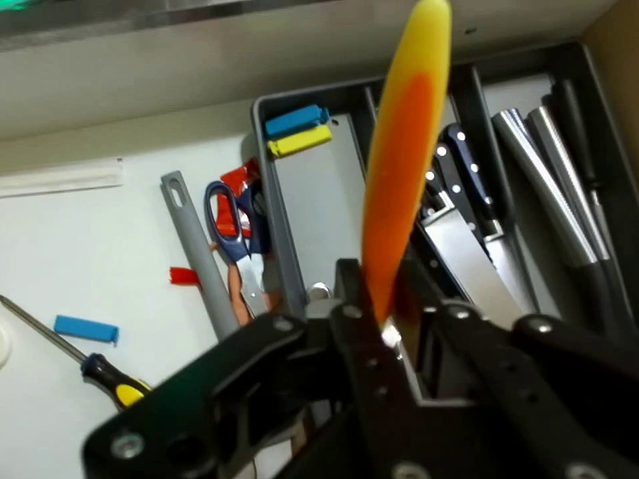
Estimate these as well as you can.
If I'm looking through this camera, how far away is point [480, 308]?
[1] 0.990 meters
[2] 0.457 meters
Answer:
[2] 0.457 meters
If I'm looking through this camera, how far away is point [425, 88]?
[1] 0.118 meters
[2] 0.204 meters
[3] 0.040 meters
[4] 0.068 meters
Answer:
[1] 0.118 meters
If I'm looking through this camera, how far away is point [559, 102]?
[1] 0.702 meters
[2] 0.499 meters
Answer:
[2] 0.499 meters
